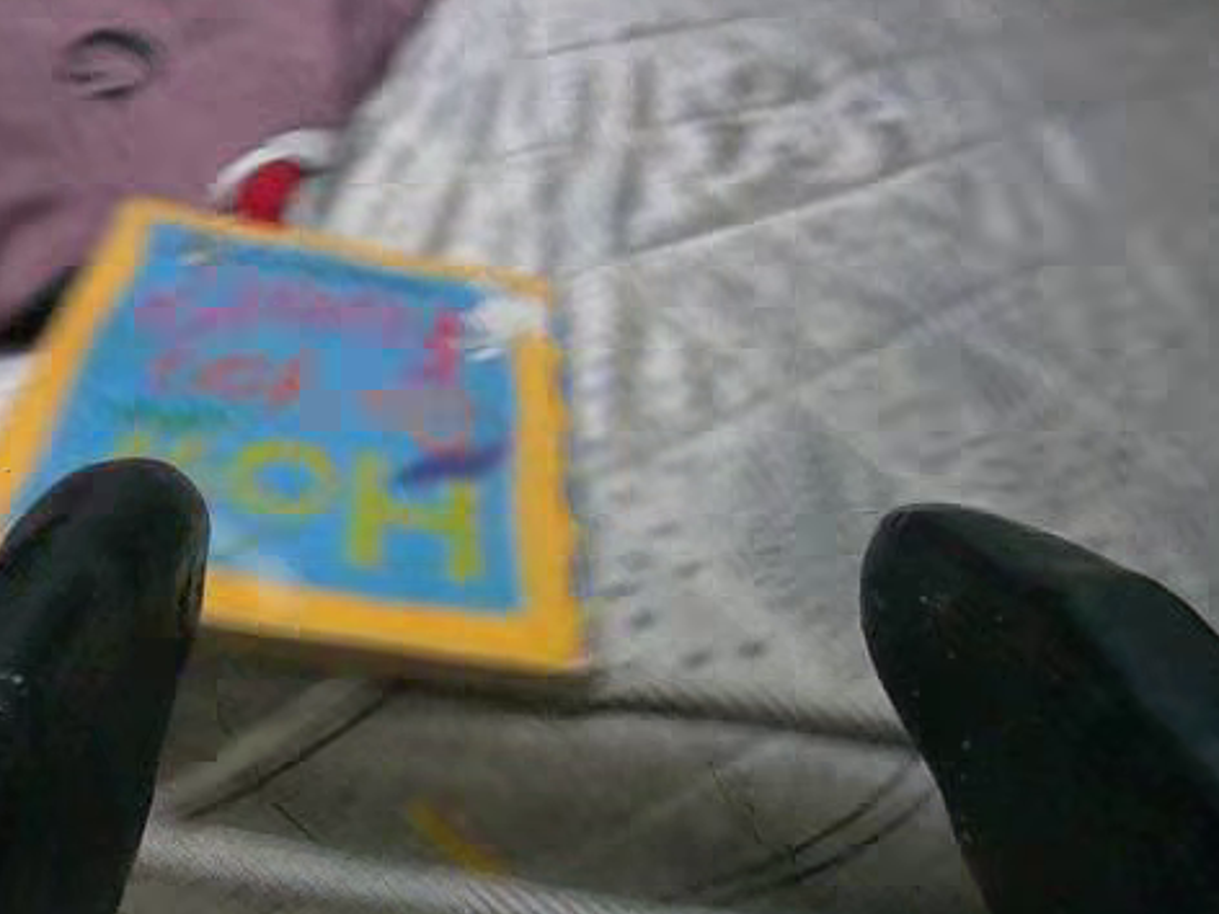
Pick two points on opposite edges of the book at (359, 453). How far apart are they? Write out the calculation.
Actual size ≈ 16.0 cm
Opposite edges: (27, 386), (566, 496)
Apparent size = sqrt((566 - 27)^2 + (496 - 386)^2) = 550 px
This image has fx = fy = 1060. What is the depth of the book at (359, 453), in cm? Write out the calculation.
Depth = focal length * actual size / apparent size = 1060 * 16.0 / 550 = 30.8 cm
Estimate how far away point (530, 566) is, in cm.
29.1
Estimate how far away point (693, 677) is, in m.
0.284
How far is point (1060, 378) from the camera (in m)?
0.413
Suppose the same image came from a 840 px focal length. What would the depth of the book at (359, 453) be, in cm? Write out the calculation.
Depth = focal length * actual size / apparent size = 840 * 16.0 / 550 = 24.4 cm
